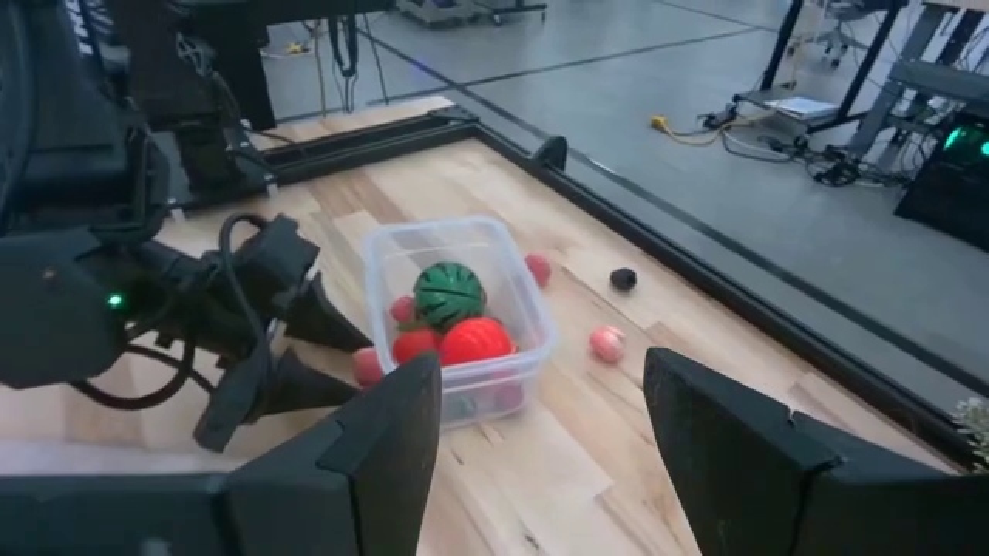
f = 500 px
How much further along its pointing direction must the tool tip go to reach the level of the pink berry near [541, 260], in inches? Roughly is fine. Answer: Approximately 15 in.
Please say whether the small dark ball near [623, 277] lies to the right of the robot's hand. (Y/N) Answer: Y.
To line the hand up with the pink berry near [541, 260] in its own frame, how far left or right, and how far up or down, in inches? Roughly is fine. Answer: 1 in right / 4 in down.
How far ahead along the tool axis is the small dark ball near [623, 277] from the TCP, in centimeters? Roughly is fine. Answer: Approximately 38 cm.
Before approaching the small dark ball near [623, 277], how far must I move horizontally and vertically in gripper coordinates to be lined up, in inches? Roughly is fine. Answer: 5 in right / 5 in down.
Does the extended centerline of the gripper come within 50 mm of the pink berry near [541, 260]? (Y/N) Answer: N.
